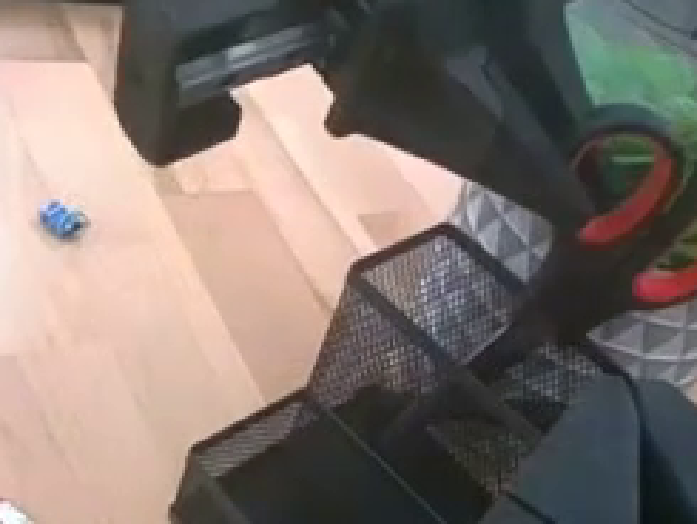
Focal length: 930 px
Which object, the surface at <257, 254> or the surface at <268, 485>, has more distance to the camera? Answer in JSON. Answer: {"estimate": "surface at <257, 254>"}
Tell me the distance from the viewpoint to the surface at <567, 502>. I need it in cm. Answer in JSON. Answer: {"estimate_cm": 6.9}
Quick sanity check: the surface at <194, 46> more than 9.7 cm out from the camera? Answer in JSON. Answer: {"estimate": true}
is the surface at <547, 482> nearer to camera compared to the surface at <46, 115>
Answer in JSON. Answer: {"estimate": true}
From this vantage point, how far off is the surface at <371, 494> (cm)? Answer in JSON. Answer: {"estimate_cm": 33.6}
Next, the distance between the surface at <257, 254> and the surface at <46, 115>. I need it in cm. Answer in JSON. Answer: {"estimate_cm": 12.4}
